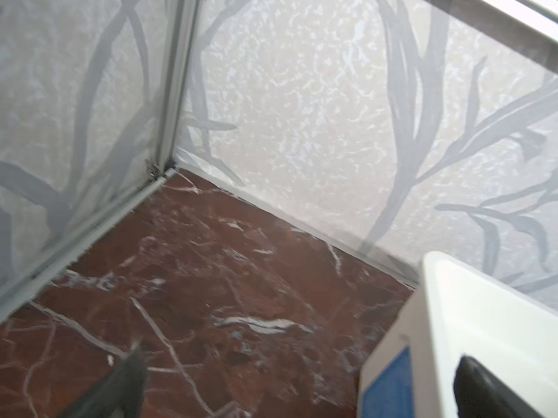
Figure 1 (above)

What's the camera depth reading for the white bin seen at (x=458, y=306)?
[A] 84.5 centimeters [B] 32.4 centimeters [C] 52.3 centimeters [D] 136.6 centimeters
[B] 32.4 centimeters
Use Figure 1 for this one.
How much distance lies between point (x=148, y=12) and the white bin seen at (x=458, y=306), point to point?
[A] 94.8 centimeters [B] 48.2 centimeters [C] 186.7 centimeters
[B] 48.2 centimeters
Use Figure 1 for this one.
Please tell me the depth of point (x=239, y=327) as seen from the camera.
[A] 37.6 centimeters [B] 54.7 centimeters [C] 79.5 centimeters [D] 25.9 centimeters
[A] 37.6 centimeters
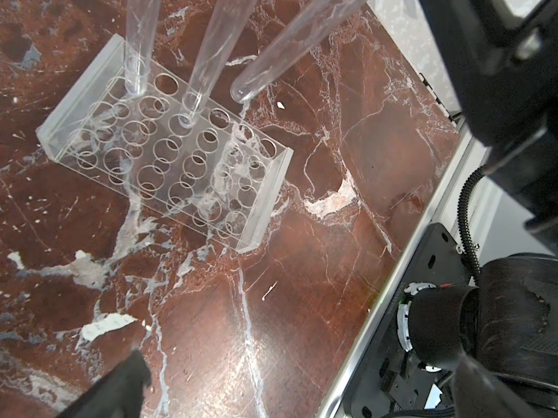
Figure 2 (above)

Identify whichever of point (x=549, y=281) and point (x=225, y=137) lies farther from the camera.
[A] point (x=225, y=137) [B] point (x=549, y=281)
[A] point (x=225, y=137)
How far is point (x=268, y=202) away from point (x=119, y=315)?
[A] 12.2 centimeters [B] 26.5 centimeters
[A] 12.2 centimeters
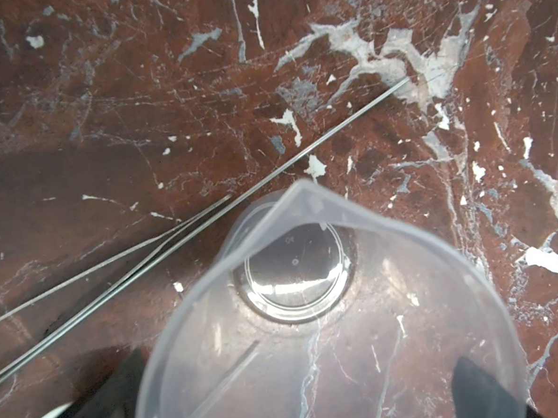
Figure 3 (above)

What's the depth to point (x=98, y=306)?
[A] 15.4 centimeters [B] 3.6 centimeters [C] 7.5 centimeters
[A] 15.4 centimeters
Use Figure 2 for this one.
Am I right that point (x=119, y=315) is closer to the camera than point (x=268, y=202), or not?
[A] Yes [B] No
[A] Yes
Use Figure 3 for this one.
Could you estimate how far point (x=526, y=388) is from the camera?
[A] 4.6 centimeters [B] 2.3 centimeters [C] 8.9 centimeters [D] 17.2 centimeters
[D] 17.2 centimeters
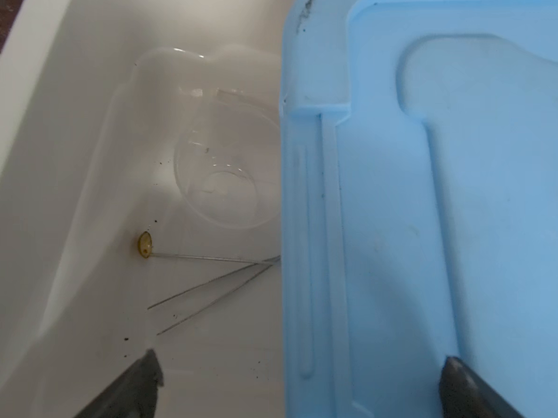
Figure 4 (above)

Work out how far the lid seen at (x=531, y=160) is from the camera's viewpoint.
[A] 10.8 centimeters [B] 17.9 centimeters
[A] 10.8 centimeters
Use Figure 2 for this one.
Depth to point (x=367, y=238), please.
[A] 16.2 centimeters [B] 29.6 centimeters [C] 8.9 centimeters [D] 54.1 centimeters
[B] 29.6 centimeters
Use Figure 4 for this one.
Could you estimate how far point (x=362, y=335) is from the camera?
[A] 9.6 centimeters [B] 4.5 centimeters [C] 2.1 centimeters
[A] 9.6 centimeters
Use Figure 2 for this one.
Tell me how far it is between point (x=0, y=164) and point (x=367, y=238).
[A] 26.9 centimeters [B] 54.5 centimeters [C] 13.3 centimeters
[A] 26.9 centimeters
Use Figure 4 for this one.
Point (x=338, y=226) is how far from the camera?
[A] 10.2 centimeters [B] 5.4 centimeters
[A] 10.2 centimeters
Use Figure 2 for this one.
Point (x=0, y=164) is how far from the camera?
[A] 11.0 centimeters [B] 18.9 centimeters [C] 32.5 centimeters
[B] 18.9 centimeters
